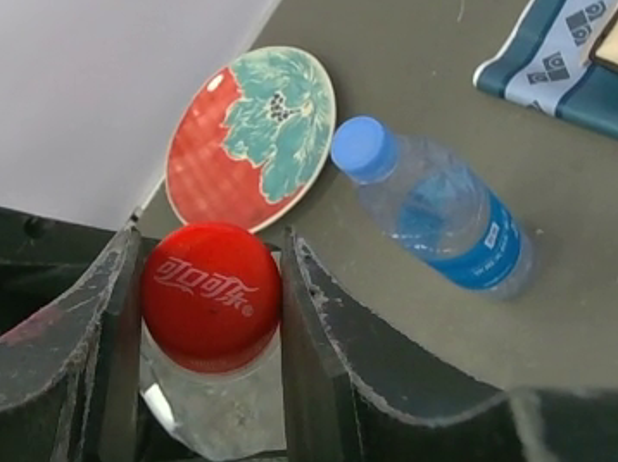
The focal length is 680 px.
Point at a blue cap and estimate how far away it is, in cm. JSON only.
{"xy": [363, 149], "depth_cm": 35.7}
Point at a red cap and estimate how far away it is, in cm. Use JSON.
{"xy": [209, 276], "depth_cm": 12.5}
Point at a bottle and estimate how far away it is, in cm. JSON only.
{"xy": [425, 199], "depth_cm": 38.4}
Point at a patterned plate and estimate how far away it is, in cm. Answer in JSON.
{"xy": [252, 138], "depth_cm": 71.7}
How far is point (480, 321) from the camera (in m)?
0.502
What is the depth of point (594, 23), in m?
0.538
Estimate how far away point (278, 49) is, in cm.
72.8
